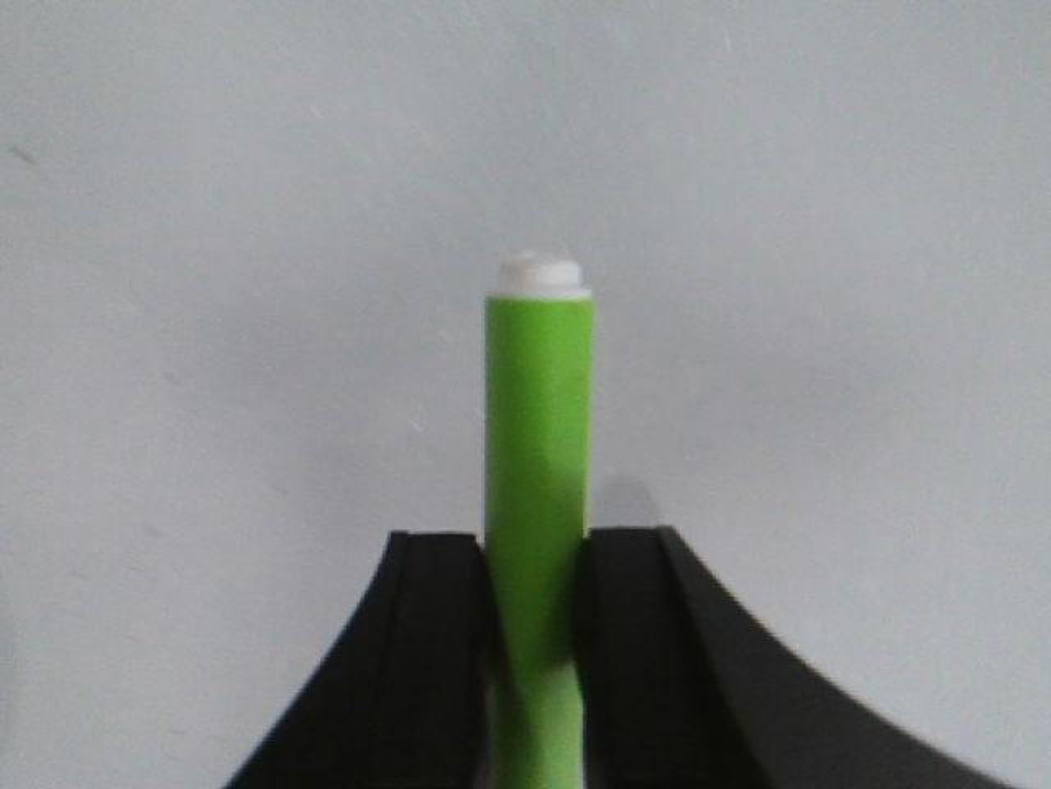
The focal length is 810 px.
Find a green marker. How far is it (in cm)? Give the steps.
Position in the image: (537, 313)
Endpoints: (486, 521), (583, 521)
Size in the image = 583 - 486 = 97 px
Physical size ≈ 1.3 cm
Distance from the camera = focal length * physical size / size in the image = 810 * 1.3 / 97 = 10.9 cm
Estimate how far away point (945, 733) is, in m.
0.176
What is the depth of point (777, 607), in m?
0.180
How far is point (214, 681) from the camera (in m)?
0.195
